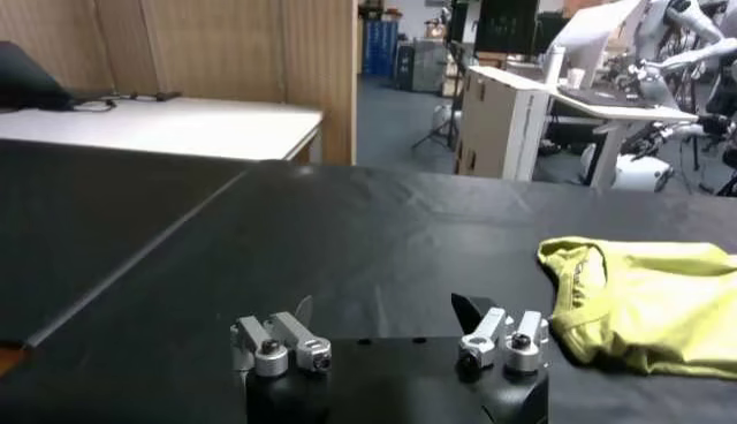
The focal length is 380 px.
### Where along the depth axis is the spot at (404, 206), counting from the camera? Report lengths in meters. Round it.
Close to 0.62 meters.

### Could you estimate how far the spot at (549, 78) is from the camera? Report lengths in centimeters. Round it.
191 centimeters from the camera.

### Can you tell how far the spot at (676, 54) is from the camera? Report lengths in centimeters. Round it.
Looks like 261 centimeters.

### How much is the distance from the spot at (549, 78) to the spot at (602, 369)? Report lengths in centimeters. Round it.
roughly 191 centimeters

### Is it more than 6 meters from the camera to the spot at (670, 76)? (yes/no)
No.

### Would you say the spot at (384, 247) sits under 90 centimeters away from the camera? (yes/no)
Yes.

